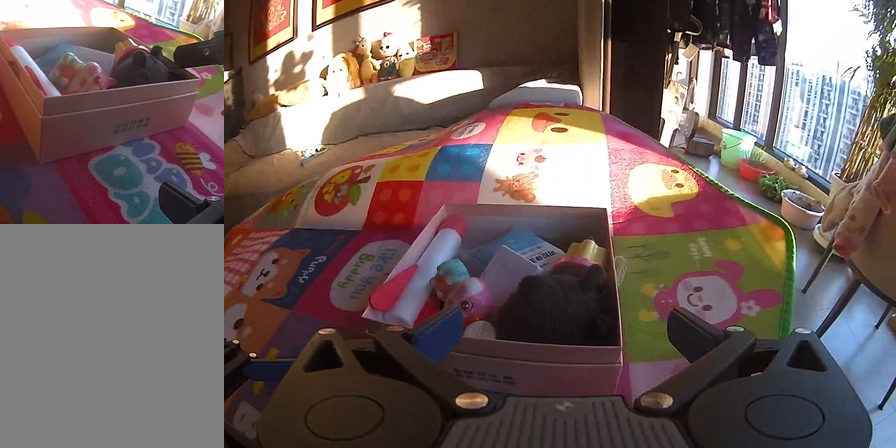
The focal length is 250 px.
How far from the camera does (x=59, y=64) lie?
253 mm

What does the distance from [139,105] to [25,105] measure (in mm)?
106

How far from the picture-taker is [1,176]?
197 millimetres

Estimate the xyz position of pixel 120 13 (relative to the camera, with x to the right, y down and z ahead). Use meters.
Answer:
(0.026, -0.243, 0.603)

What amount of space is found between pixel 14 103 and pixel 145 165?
0.505 ft

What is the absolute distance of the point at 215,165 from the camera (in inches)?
10.63

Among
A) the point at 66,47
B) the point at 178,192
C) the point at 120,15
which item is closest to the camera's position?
the point at 178,192

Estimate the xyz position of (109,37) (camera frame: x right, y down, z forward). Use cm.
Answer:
(-0.3, -12.2, 40.7)

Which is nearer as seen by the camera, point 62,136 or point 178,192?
point 178,192

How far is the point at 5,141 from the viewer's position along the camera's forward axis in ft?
0.765

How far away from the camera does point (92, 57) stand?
0.311m

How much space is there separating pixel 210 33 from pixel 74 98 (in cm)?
100.3

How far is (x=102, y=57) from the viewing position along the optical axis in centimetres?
31.1

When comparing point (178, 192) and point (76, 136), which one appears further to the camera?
point (76, 136)

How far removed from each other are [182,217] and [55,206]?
11.1 cm

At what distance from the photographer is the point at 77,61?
0.257 metres

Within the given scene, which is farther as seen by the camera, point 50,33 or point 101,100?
point 50,33

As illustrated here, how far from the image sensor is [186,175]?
0.247 meters

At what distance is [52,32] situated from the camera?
35.5cm

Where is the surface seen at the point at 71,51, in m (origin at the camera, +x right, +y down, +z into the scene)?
(-0.053, -0.083, 0.339)

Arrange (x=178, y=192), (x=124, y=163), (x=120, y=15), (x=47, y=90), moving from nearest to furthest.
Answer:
1. (x=178, y=192)
2. (x=47, y=90)
3. (x=124, y=163)
4. (x=120, y=15)

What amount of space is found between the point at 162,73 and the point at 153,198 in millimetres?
145
